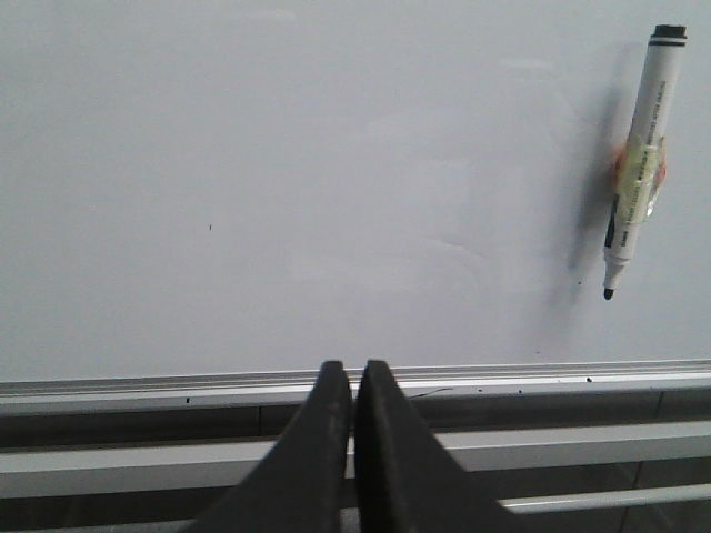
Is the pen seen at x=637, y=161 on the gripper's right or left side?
It's right for the pen seen at x=637, y=161.
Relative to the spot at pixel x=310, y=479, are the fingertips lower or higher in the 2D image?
In the 2D image, the fingertips appear higher than the spot at pixel x=310, y=479.
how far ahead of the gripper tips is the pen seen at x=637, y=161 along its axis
Something like 16.2 centimeters.
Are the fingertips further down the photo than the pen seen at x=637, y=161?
Yes.
